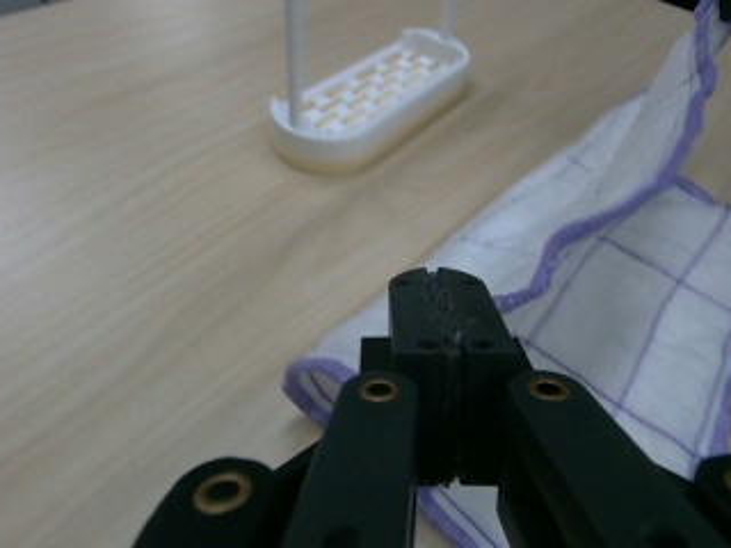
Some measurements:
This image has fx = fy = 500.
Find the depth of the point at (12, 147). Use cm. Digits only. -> 29.2
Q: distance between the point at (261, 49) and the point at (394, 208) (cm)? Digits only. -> 19.9
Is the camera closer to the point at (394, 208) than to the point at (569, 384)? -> no
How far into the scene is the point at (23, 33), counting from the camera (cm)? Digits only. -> 37.8
